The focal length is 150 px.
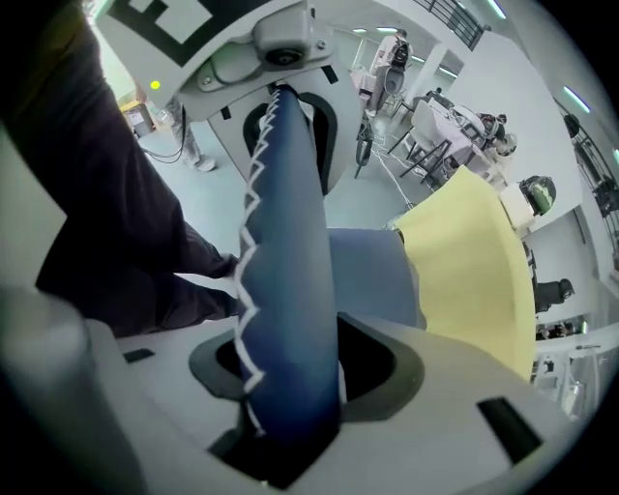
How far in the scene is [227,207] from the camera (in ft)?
3.64

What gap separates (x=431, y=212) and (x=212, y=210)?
149.7 centimetres

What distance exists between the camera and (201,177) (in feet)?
4.00

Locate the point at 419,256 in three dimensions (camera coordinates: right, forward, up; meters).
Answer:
(0.527, 0.591, -0.063)

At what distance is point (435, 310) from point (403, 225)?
0.47 m

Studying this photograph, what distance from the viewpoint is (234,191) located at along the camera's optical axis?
116.2cm

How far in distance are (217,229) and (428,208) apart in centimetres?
137.4

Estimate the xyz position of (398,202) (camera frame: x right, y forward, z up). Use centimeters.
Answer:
(89.6, 127.2, 40.1)

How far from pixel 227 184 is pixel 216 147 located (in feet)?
2.41

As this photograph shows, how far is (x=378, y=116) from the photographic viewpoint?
198.5cm

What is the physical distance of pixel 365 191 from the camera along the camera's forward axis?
1.22 metres

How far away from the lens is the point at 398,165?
1.47m

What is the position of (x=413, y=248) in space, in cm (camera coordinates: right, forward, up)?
(52.5, 63.2, -2.8)

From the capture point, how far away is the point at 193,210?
107.7 centimetres

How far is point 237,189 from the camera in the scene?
1178 mm

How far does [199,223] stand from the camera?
3.429ft

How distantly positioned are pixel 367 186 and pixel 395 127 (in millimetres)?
1976
